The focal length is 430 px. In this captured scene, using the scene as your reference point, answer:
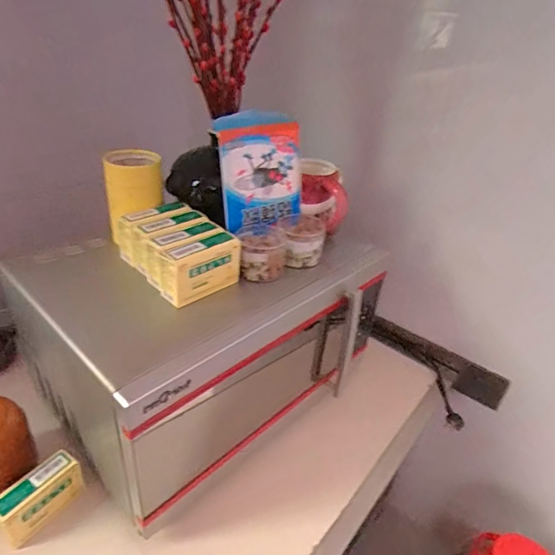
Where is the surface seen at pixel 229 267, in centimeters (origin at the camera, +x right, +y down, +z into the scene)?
(-6.8, -1.4, 60.7)

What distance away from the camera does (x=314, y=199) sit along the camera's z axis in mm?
742

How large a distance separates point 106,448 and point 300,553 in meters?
0.307

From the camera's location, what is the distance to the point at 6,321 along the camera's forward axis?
0.876 meters

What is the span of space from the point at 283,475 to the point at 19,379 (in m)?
0.527

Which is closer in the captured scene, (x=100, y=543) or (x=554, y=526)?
(x=100, y=543)

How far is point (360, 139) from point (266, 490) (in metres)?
0.734

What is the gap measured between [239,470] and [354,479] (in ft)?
0.608

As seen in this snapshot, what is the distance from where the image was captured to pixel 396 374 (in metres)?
0.892

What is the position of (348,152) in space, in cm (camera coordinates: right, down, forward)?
(16.2, -28.5, 98.7)

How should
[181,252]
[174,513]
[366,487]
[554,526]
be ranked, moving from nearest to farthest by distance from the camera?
[181,252], [174,513], [366,487], [554,526]

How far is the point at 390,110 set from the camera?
944mm

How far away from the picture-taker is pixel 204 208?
0.688 m

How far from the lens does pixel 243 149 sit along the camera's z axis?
63.1 cm

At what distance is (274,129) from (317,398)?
47.8cm

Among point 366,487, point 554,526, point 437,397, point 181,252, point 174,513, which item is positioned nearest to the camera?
point 181,252

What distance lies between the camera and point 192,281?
0.564 metres

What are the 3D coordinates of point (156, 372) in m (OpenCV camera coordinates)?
(-0.133, 0.104, 0.473)

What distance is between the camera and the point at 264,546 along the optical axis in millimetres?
602

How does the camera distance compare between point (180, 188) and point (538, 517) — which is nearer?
point (180, 188)

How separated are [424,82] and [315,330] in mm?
589

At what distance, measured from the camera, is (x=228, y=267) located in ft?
1.985

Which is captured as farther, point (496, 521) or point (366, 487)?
point (496, 521)
